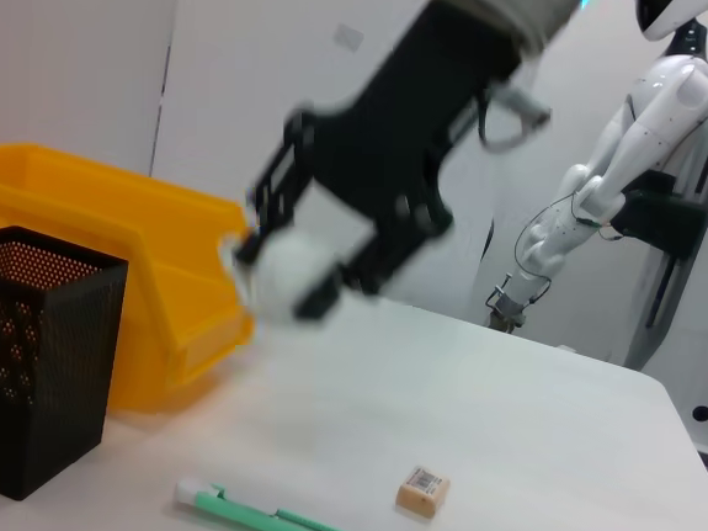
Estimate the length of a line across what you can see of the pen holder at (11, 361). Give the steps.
True span ≈ 14.0 cm
Edge pixels: (24, 229), (24, 498)
Span in the image = 498 − 229 = 269 px
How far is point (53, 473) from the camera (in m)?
0.384
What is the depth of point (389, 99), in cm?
32.2
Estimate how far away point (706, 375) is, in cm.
195.7
